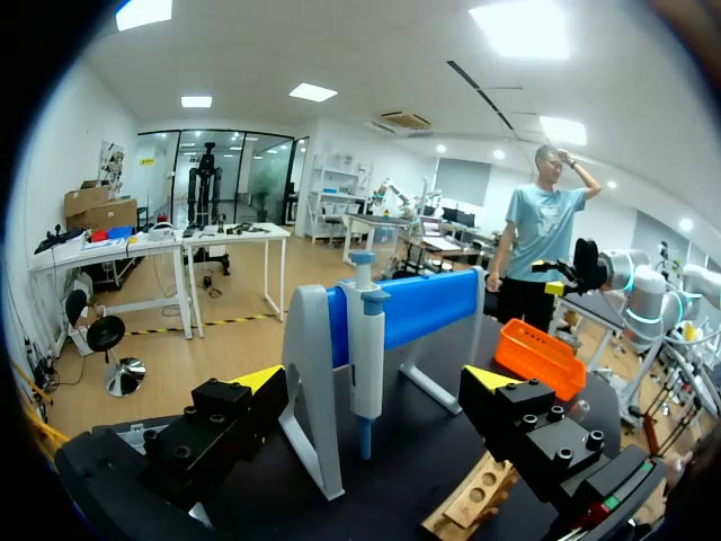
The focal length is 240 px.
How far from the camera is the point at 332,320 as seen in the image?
0.19 metres

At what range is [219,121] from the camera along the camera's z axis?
3473mm

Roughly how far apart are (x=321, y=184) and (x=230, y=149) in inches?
97.18

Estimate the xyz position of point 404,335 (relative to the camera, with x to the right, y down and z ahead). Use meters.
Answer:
(0.034, 0.056, 0.249)

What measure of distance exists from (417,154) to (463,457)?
6413 mm

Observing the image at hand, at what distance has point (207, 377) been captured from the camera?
3.743 feet

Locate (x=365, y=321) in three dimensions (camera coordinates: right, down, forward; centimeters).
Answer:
(-0.5, 2.9, 17.5)

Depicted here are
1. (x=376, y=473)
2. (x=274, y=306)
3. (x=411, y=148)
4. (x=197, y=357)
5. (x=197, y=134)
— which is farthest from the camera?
(x=411, y=148)

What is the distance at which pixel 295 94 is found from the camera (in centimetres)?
263.7

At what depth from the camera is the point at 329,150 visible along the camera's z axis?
4.21 meters

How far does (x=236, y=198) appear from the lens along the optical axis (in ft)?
15.05

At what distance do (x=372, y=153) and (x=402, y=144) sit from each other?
3.080ft

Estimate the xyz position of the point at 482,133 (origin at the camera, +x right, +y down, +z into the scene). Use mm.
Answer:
(1888, -2564, 3221)

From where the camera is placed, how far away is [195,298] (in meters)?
1.32

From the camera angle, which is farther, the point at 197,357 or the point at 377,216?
the point at 377,216

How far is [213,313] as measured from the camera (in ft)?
5.73

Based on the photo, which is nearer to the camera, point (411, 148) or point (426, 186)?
point (426, 186)

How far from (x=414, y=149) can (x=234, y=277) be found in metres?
5.09

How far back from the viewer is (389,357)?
53.7 centimetres

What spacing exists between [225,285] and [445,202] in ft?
18.11

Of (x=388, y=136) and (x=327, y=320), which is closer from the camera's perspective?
(x=327, y=320)

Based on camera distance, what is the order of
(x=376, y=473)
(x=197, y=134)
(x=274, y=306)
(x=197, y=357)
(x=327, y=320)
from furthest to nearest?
(x=197, y=134) → (x=274, y=306) → (x=197, y=357) → (x=376, y=473) → (x=327, y=320)

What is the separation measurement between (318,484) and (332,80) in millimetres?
3594
